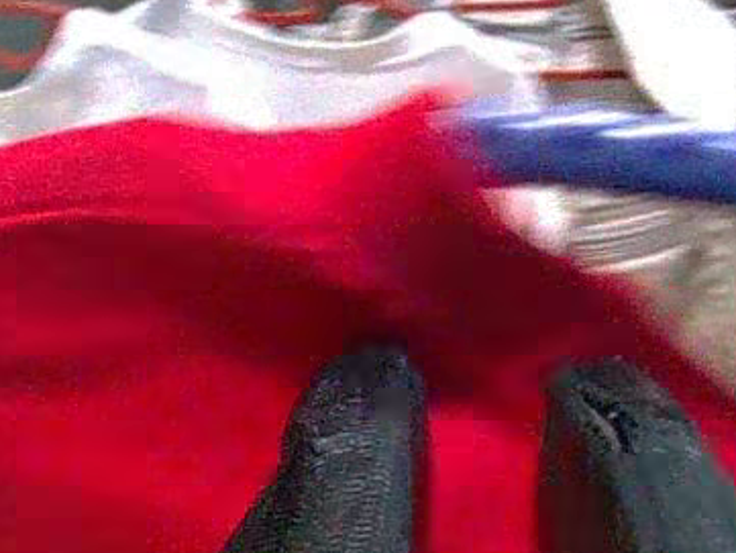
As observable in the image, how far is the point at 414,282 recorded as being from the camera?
94 millimetres

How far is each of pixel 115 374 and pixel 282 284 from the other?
0.99 inches

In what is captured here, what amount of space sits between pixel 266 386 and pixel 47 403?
0.094ft

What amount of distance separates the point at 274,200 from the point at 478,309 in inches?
1.03

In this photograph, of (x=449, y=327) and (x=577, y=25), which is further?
(x=577, y=25)

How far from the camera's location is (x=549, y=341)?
0.10 metres

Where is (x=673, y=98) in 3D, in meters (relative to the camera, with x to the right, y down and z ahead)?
(0.188, -0.108, 0.504)

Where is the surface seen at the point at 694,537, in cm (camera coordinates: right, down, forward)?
(2.4, 1.9, 6.0)

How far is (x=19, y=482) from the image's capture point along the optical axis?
0.348ft

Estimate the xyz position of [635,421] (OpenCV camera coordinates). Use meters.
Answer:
(0.025, 0.013, 0.074)

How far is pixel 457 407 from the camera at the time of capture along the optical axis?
0.10 metres

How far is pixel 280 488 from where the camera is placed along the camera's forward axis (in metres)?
0.07

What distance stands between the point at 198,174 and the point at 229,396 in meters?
0.03

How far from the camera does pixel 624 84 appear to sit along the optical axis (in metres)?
0.56

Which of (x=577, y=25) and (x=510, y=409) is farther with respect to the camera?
(x=577, y=25)

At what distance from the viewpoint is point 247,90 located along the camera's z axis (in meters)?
0.53

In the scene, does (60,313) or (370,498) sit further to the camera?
(60,313)

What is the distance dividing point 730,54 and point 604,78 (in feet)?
0.27

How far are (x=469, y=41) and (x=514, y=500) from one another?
39.7 centimetres

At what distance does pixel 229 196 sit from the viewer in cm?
9.2

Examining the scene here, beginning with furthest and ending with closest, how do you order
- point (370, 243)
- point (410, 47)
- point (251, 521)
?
point (410, 47) > point (370, 243) > point (251, 521)

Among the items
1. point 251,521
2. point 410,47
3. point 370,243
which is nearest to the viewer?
point 251,521

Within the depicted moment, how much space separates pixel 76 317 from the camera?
4.02 inches
